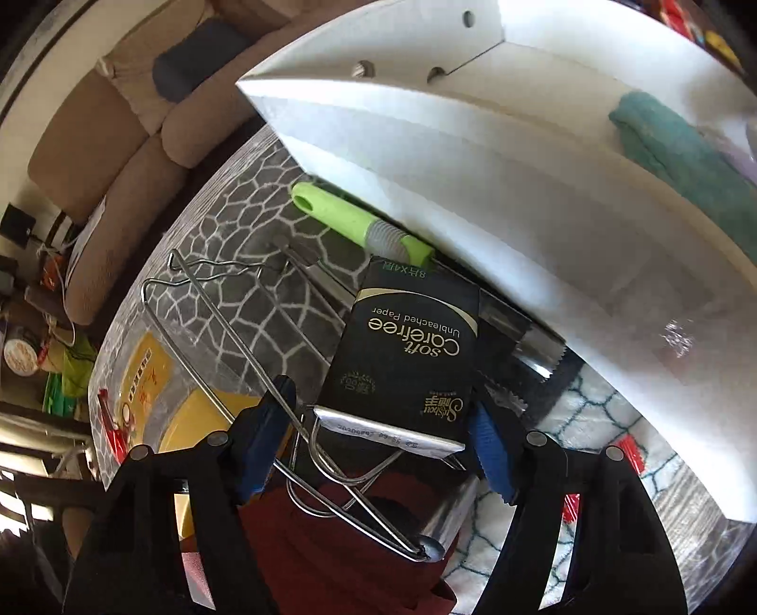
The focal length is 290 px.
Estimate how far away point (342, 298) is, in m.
0.165
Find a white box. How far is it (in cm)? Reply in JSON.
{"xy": [473, 199], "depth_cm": 7.6}
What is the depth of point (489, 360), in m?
0.127
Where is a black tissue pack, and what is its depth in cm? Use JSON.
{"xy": [407, 340], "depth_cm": 10.8}
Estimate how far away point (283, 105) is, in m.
0.111
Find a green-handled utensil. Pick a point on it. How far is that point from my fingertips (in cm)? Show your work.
Where the fingertips would meet: pixel (376, 381), depth ≈ 13.1 cm
Green-handled utensil: pixel (350, 218), depth ≈ 16.3 cm
Ahead = object depth - fingertip depth = 16.3 - 13.1 = 3.2 cm
Right of the fingertips ≈ -1.5 cm
Down from the fingertips ≈ -8.5 cm
Distance = √(ahead² + right² + down²) = √(3.2² + (-1.5)² + (-8.5)²) = 9.2 cm
